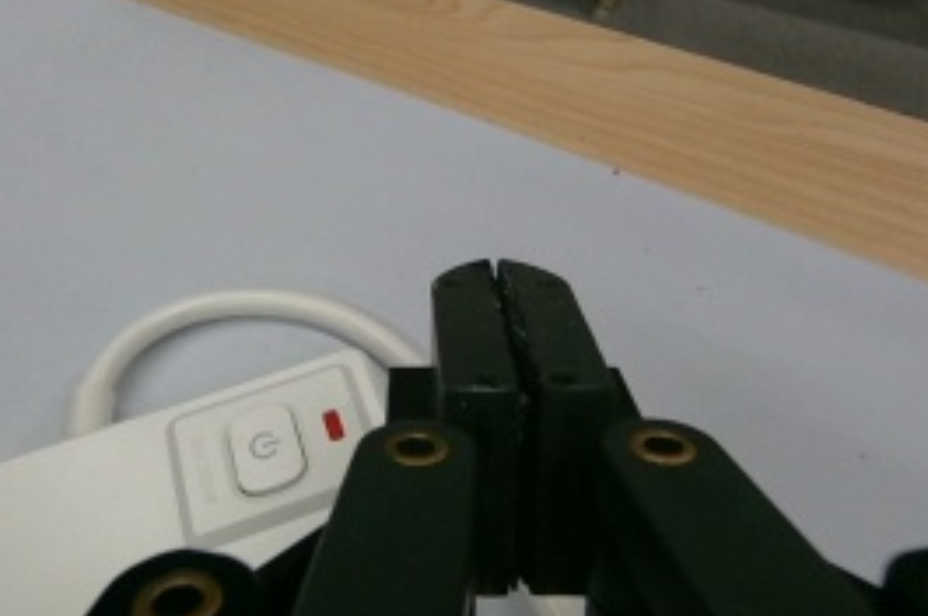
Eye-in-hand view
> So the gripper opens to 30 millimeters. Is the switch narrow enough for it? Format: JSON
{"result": true}
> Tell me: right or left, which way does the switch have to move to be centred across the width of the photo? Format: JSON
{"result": "right"}
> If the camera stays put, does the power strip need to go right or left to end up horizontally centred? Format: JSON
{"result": "right"}
